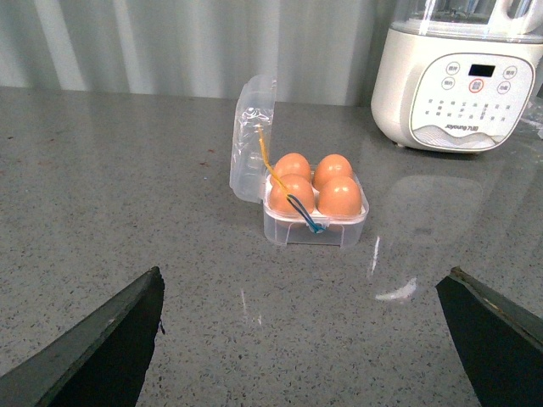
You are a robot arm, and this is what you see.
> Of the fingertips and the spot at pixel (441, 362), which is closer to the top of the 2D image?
The fingertips.
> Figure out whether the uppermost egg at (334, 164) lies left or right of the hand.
Right.
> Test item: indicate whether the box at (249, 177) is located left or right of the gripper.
Left.
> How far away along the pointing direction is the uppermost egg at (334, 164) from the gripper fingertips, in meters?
0.249 meters.
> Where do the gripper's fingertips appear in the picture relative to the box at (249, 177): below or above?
Below.
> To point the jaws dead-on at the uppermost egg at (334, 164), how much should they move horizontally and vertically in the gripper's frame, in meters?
Right by 0.057 meters; down by 0.067 meters.
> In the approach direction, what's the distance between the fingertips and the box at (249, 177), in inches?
7.8 inches.
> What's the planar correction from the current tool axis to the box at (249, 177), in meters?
Left by 0.027 meters; down by 0.057 meters.
